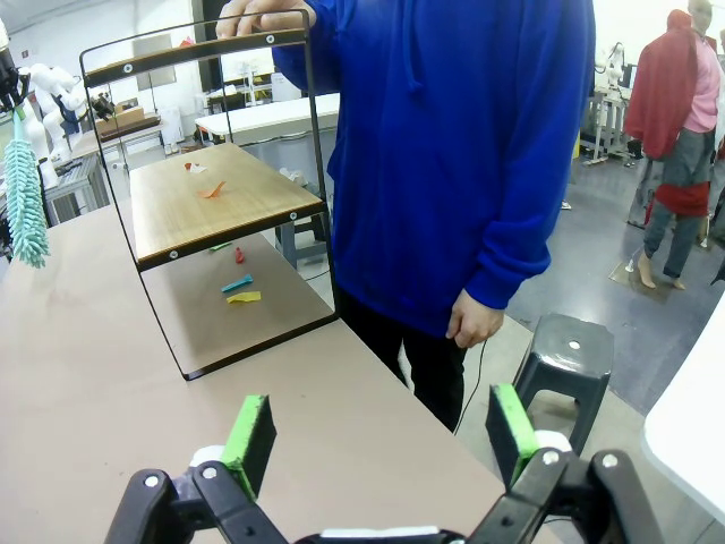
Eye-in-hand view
The estimated depth of the spot at (150, 398) from the camera is 41.4cm.
Seen from the camera, the spot at (615, 477) lies at a depth of 7.9cm.
The spot at (82, 268) lies at a distance from the spot at (263, 125) of about 123.1cm.
In terms of distance to the camera, between the spot at (82, 268) and the spot at (197, 192) the larger belongs to the spot at (82, 268).
